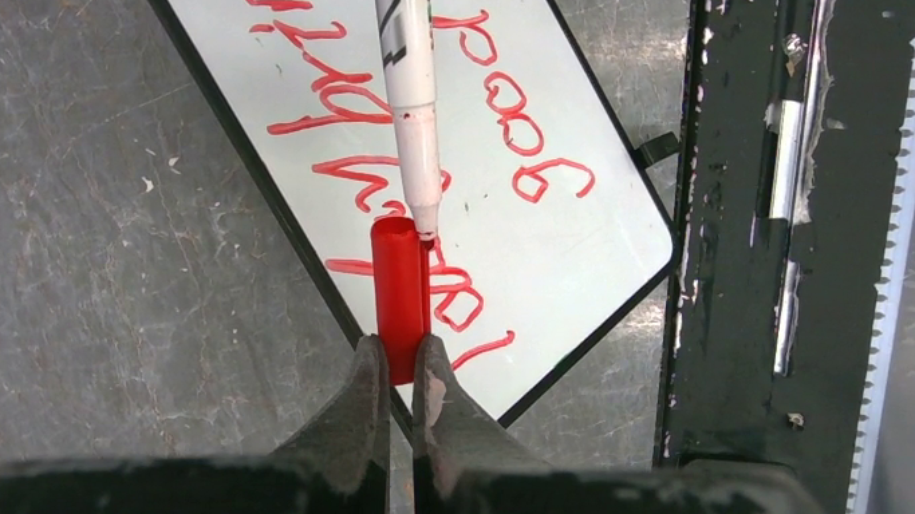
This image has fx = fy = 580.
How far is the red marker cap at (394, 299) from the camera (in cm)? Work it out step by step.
Actual size ≈ 1.3 cm
Edges: (375, 302), (429, 296)
Size in the image = √((429 - 375)² + (302 - 296)²) = 54 px
Distance = focal length × actual size / size in the image = 580 × 1.3 / 54 = 14.0 cm
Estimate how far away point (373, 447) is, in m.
0.082
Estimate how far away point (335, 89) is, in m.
0.245
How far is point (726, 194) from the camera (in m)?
0.352
